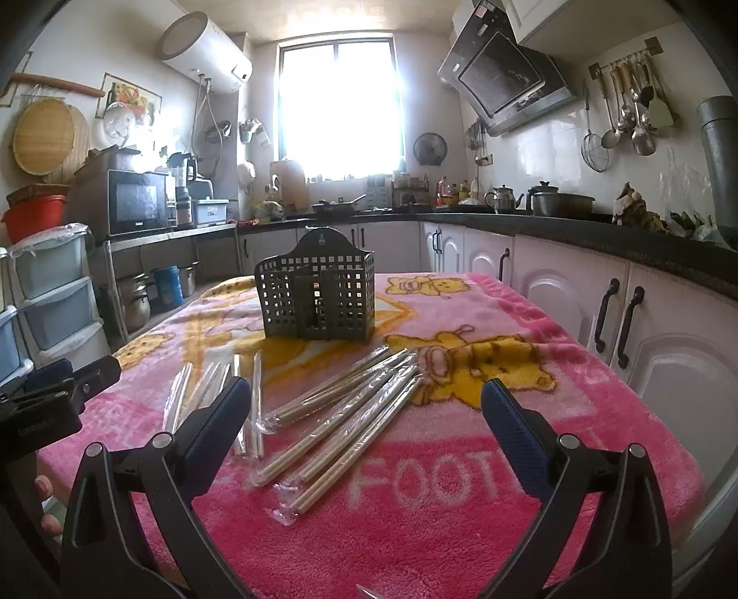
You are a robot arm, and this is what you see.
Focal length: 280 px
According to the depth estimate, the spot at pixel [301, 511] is 14.6 cm from the camera.
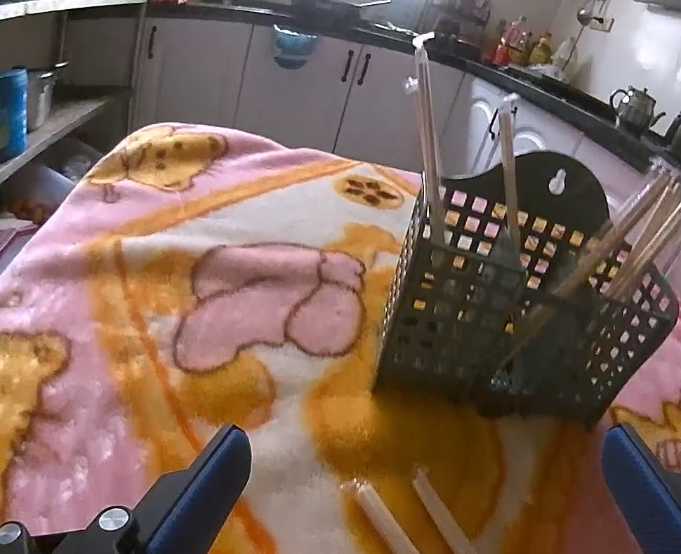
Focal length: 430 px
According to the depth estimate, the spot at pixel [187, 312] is 28.9 cm from the camera.
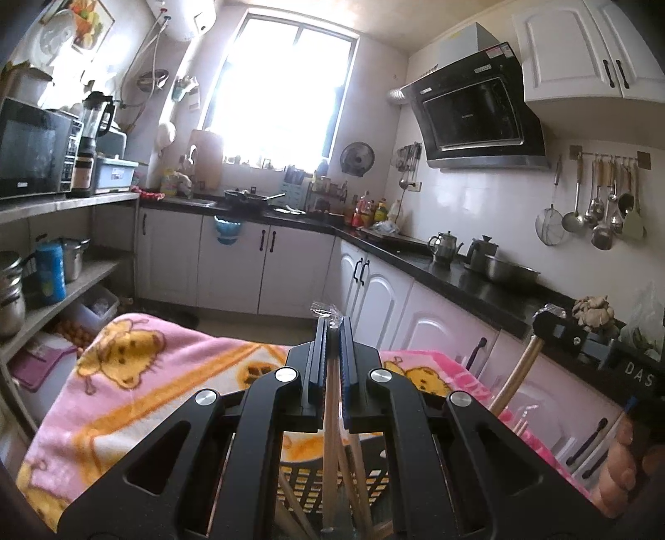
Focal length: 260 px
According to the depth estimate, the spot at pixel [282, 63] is 171.5 cm from the camera.
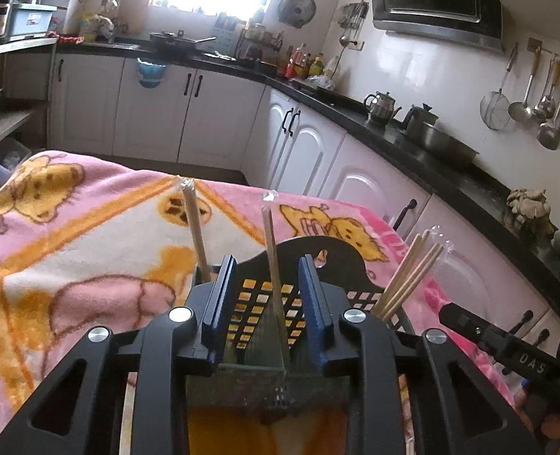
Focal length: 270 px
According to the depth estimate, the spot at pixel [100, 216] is 33.5 cm from the camera.
